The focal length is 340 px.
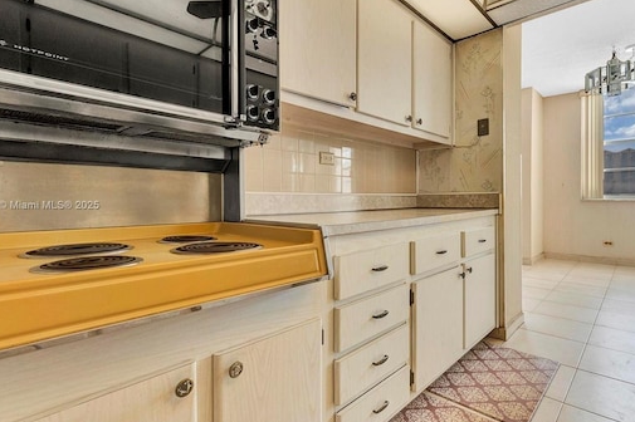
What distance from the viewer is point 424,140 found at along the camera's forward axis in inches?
89.7

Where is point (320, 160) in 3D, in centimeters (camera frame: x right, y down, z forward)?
(2, -29, 193)

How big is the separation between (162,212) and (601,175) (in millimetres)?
5760

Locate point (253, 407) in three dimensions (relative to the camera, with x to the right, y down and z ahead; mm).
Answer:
(-155, 487, 857)

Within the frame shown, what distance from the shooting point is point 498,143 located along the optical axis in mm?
2226

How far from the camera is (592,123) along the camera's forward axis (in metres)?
4.56

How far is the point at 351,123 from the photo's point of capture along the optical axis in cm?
180

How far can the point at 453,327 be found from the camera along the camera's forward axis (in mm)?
1755

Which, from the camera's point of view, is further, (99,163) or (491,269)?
(491,269)

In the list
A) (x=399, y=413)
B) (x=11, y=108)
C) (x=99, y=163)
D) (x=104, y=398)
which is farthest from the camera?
(x=399, y=413)

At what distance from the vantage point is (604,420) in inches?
56.2

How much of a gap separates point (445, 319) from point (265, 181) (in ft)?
3.77

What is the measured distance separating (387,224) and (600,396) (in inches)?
56.8

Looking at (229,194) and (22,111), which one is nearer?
(22,111)

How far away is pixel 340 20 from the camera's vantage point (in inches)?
61.2

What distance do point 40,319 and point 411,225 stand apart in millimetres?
1265

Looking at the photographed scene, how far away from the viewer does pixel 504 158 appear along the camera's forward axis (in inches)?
87.5

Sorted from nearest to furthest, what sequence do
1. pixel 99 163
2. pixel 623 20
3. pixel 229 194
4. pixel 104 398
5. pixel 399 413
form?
pixel 104 398 < pixel 99 163 < pixel 229 194 < pixel 399 413 < pixel 623 20

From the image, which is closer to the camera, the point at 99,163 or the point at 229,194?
the point at 99,163

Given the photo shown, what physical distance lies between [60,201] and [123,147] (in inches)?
8.7

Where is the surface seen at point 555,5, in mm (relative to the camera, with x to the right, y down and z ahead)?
(1463, -1265, 1949)

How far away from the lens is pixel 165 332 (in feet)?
2.41

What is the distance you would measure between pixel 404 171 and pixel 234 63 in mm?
1779
